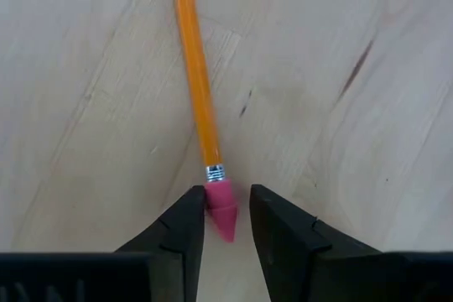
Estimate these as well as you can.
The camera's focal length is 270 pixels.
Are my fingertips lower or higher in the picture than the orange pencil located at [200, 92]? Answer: lower
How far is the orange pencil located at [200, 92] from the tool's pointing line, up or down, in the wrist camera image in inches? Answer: up 1.6 in
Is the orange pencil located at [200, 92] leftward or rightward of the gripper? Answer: left
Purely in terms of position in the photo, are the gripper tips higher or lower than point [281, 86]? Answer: lower
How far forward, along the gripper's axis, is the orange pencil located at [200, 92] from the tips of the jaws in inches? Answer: approximately 0.5 in
